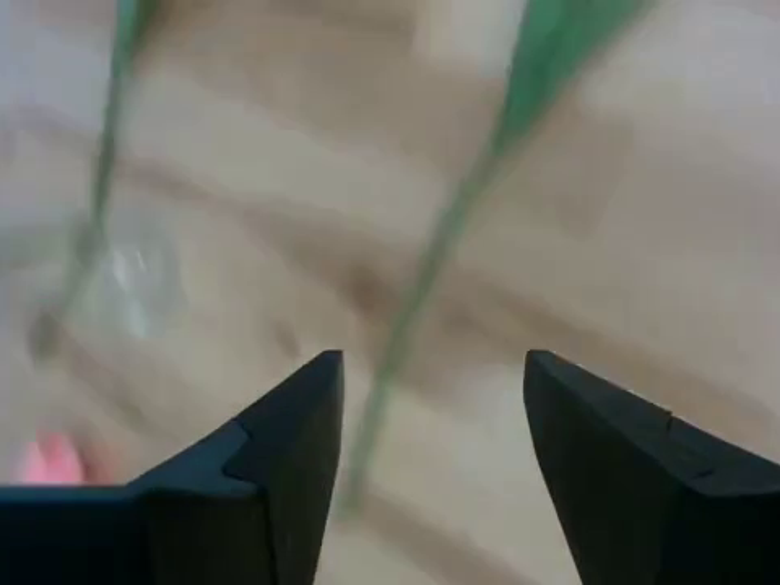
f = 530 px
The straight-line distance between the gripper tips and the green stem at (433, 278) is 111 millimetres.
